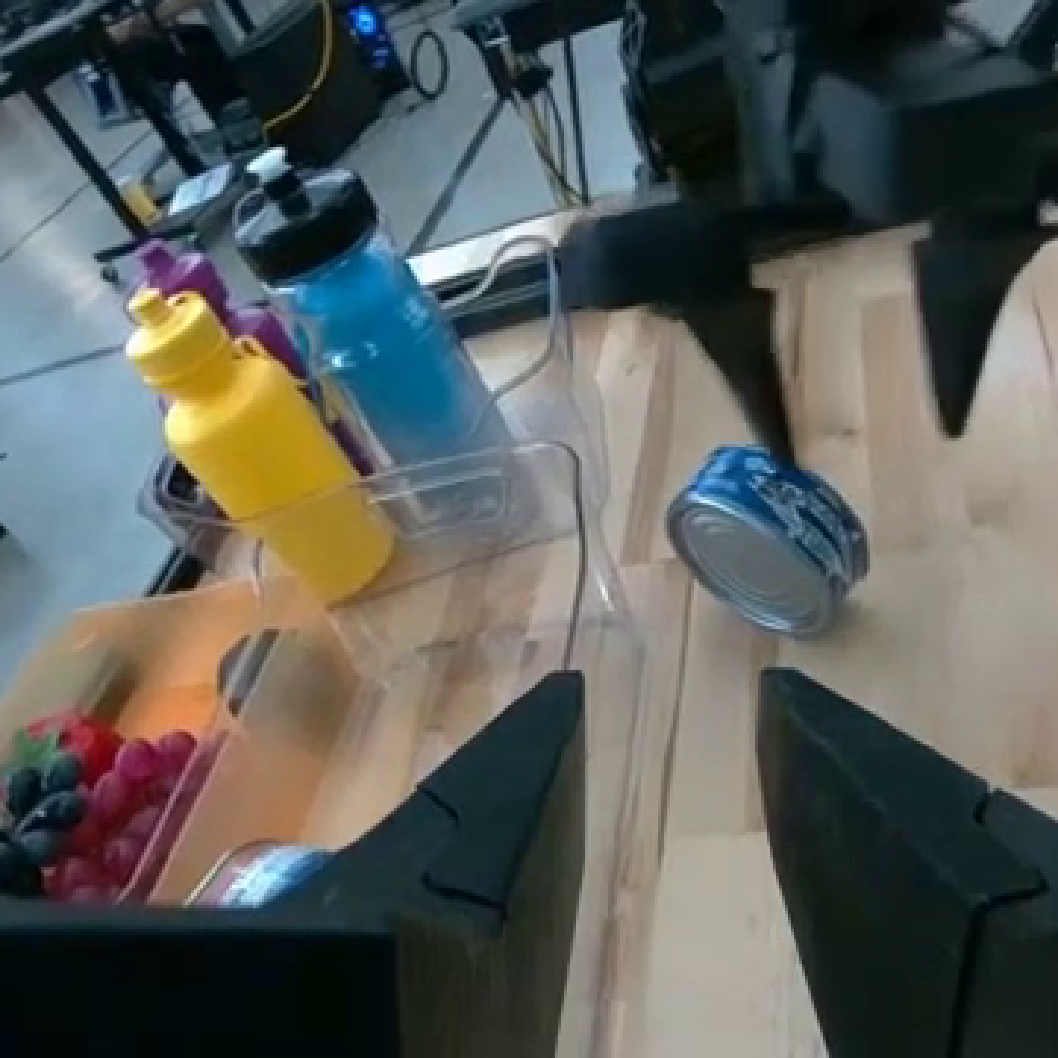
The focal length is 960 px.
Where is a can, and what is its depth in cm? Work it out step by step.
Position in the image: (768, 533)
Opposite edges: (691, 482), (844, 592)
Size in pixels = √((844 - 691)² + (592 - 482)²) = 188 px
Real size ≈ 7.5 cm
Depth = focal length · real size / size in pixels = 960 · 7.5 / 188 = 38.3 cm
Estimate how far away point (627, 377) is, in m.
0.630
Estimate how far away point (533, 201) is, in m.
3.388
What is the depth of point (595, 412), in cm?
61.5
